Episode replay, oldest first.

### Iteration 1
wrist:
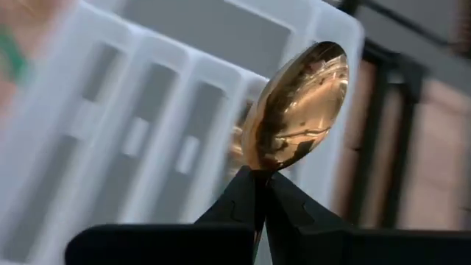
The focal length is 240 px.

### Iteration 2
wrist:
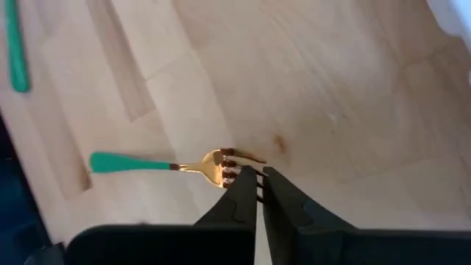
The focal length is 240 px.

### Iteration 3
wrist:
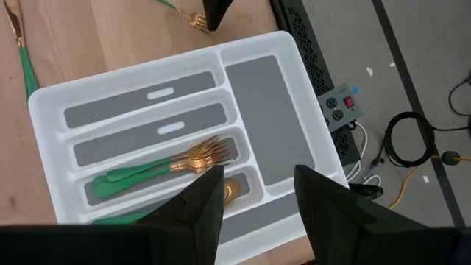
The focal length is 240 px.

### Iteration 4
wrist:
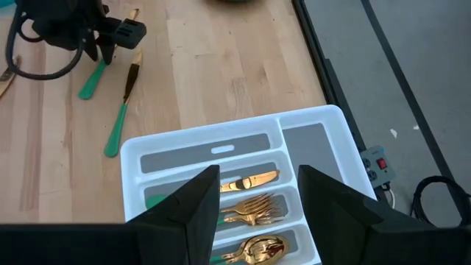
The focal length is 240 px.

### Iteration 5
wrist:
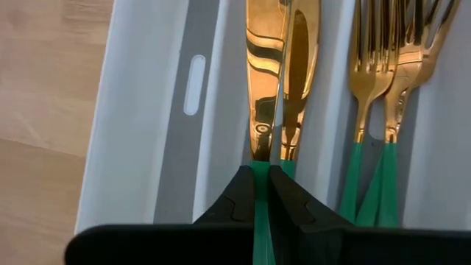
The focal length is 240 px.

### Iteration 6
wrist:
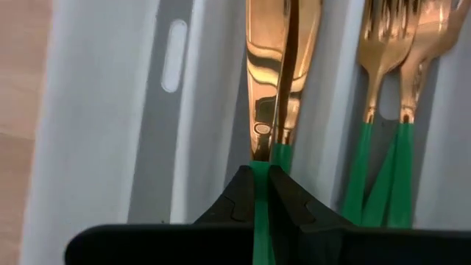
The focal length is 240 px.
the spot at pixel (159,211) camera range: 0.14 m
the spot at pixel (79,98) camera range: 0.11 m
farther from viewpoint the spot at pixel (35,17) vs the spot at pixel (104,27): the spot at pixel (35,17)
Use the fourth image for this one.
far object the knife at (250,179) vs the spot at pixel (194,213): the knife at (250,179)
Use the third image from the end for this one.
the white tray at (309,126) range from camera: 0.47 m
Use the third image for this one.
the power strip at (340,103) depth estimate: 0.70 m
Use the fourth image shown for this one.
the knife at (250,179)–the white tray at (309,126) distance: 0.16 m
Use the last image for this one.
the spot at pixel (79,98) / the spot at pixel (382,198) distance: 0.15 m
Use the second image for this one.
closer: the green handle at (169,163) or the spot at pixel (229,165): the spot at pixel (229,165)
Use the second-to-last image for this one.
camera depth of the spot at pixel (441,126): 0.12 m
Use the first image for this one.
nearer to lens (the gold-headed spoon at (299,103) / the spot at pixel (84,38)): the gold-headed spoon at (299,103)
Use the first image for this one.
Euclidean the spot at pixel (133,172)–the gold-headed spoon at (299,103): 0.22 m
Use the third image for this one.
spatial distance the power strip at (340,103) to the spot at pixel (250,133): 0.42 m
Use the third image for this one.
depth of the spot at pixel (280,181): 0.39 m
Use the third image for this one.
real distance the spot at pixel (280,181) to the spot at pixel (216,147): 0.12 m
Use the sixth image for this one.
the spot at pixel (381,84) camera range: 0.11 m
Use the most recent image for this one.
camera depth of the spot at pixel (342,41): 0.12 m
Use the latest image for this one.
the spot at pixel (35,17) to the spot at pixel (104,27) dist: 0.10 m
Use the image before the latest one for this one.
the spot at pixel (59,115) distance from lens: 0.21 m
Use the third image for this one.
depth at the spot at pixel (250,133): 0.40 m
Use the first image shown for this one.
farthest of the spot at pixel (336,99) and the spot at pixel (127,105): the spot at pixel (127,105)
